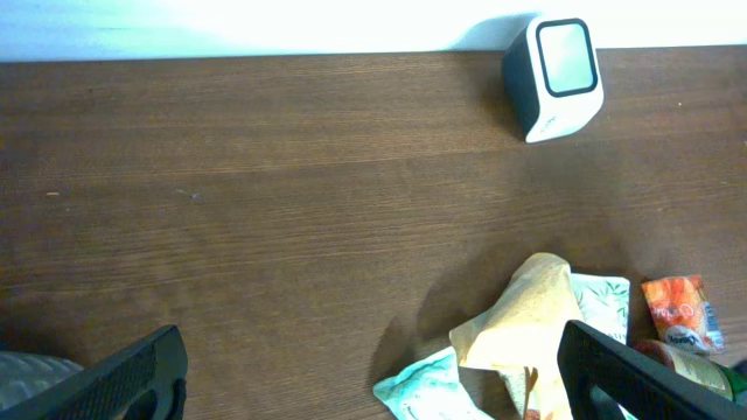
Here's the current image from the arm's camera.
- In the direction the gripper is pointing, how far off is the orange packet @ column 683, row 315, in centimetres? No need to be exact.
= 23
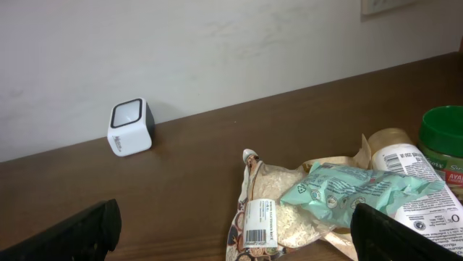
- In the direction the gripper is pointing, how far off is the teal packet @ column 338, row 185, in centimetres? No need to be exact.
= 11
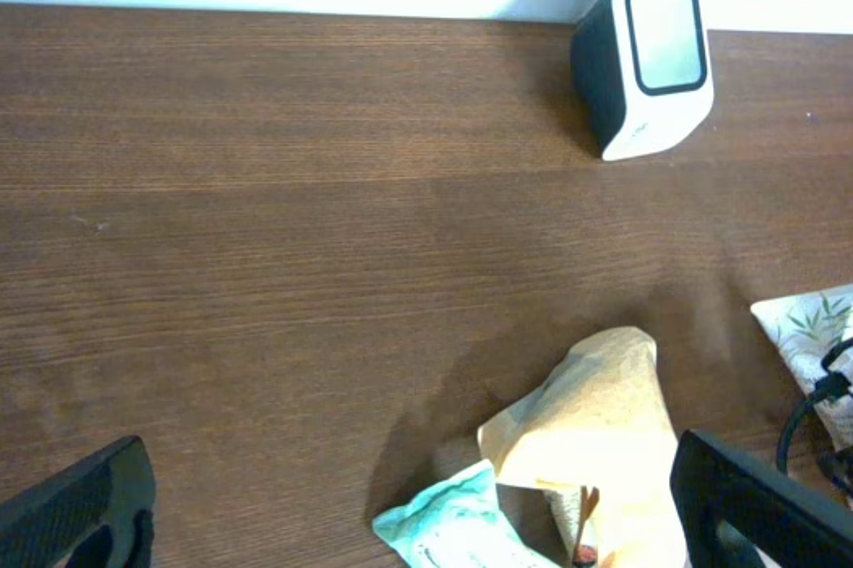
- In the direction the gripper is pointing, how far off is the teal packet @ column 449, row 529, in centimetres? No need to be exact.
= 14
